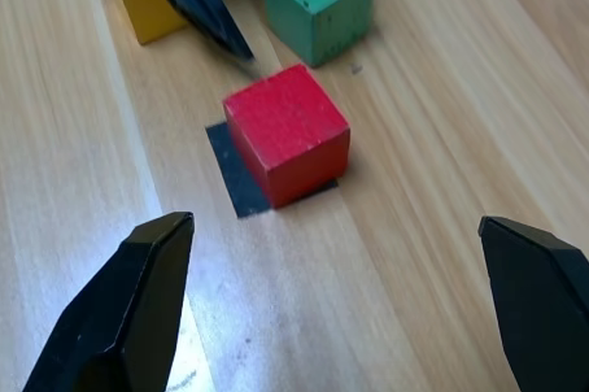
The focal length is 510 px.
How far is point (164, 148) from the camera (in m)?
0.253
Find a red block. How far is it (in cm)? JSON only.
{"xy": [291, 133], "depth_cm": 21.0}
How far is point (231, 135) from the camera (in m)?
0.255
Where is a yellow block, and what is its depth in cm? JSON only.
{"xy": [152, 16], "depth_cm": 26.8}
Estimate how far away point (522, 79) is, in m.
0.263
